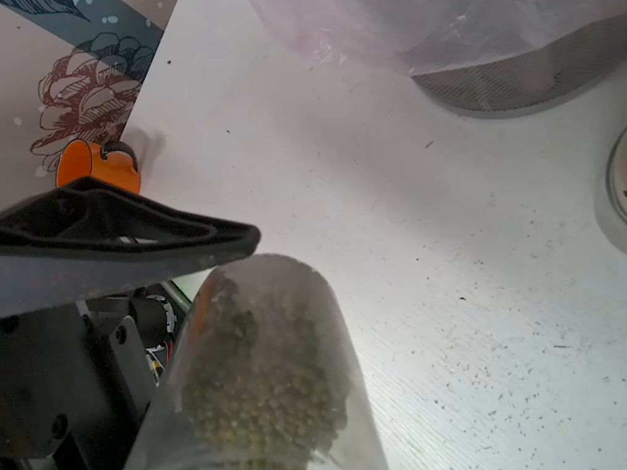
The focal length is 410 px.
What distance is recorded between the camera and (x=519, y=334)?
0.358m

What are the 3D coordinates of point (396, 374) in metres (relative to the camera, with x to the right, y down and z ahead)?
(0.074, 0.122, 0.394)

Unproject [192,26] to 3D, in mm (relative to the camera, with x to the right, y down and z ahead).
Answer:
(-173, -271, 583)

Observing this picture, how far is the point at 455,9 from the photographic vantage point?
0.212m

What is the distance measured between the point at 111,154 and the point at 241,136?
0.617 ft

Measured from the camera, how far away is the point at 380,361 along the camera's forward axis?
1.322 ft

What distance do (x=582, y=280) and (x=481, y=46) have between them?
204mm

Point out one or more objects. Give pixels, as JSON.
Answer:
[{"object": "clear jar", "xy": [263, 366]}, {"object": "orange cup", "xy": [98, 166]}]

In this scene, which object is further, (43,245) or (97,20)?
(97,20)

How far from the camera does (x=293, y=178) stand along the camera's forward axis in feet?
1.556

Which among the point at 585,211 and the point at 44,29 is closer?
the point at 585,211

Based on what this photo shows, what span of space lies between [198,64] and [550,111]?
1.356ft

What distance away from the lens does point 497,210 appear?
1.240ft

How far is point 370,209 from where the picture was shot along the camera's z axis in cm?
42.8

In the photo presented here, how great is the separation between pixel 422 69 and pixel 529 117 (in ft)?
0.587

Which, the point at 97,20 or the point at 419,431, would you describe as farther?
the point at 97,20

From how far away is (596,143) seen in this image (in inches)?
13.99

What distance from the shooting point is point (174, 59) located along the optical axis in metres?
0.592
